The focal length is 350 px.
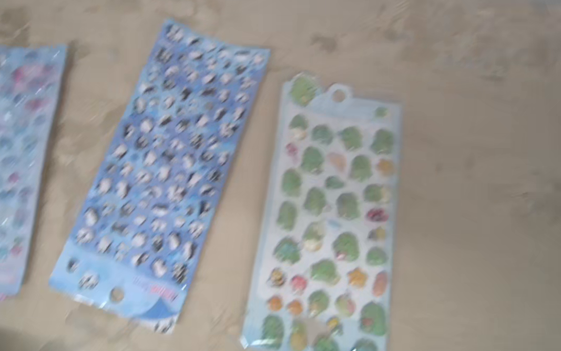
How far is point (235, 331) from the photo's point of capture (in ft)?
0.79

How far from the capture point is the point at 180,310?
0.765 ft

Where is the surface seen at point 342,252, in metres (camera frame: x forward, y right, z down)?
(0.269, 0.042, 0.053)

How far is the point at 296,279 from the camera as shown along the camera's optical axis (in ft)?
0.84

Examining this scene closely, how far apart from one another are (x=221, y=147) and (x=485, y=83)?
0.736 feet

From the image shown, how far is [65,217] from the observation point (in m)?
0.24

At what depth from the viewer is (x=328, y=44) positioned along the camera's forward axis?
32.4 centimetres

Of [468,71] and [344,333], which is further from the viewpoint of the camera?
[468,71]

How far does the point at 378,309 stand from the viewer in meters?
0.26

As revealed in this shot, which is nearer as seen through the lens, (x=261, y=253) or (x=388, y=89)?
(x=261, y=253)

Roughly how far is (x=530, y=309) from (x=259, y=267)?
18.9 cm

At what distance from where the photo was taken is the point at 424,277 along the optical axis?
273 mm

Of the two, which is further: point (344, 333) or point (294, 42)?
point (294, 42)

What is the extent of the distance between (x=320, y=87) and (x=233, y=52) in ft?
0.26

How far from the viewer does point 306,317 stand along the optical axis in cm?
25.1

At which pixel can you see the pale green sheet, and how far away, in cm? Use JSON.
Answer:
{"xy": [327, 219], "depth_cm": 27.5}

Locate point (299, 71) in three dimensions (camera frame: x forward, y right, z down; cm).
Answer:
(31.2, 1.3, -8.1)

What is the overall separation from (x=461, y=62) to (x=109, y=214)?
31.2 centimetres
